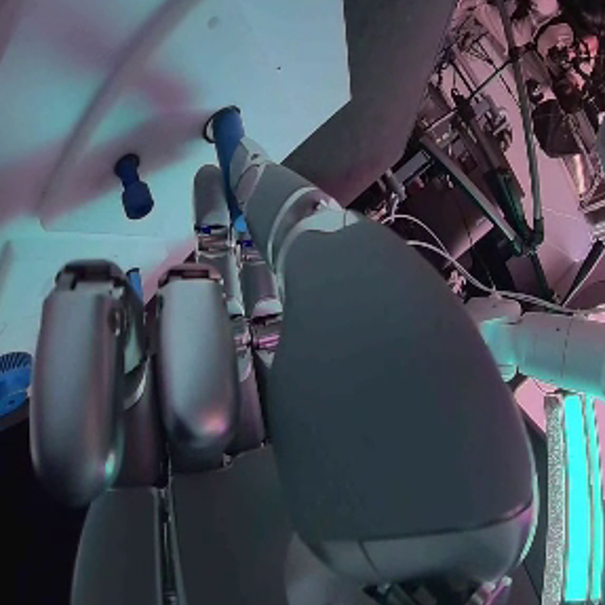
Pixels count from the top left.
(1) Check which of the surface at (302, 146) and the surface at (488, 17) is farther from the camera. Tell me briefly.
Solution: Probably the surface at (488, 17).
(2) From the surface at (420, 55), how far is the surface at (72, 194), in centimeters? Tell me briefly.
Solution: It's about 30.3 centimeters.
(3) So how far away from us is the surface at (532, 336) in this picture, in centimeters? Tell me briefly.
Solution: 36.5 centimeters from the camera.
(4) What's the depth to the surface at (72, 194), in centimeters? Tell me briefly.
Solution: About 10.0 centimeters.
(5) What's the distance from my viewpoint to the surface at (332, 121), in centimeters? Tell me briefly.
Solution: Around 23.3 centimeters.
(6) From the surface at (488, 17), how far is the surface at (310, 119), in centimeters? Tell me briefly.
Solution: Around 241.9 centimeters.
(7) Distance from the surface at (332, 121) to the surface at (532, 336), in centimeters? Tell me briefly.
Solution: Best guess: 40.9 centimeters.
